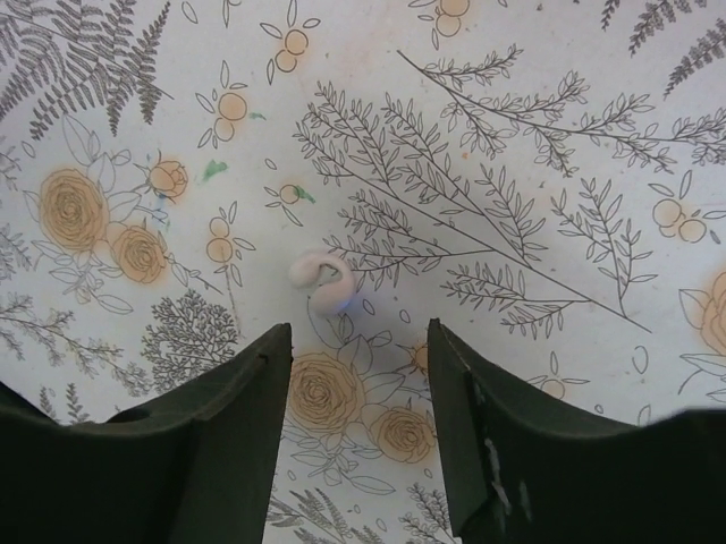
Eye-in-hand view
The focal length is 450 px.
- How far back from the lens is the surface at (323, 323)? (Unit: centimetres) Tell me briefly.
- About 19.3 centimeters from the camera.
- Which of these is closer to the viewer: the surface at (629, 133) or the surface at (323, 135)? Answer in a sentence.
- Pretty sure it's the surface at (629, 133).
- Between the surface at (692, 387) and the surface at (491, 145), what's the distance? (Unit: centimetres) Tell me briefly.
- Close to 11.6 centimeters.
- If I'm looking through this camera, how far away is the surface at (639, 141)? (Unit: centimetres) Answer in a sentence.
- Its depth is about 15.2 centimeters.
- How far off is the surface at (491, 145) from whoever took this picture? (Unit: centimetres) Tell me briefly.
- Somewhere near 16.3 centimeters.
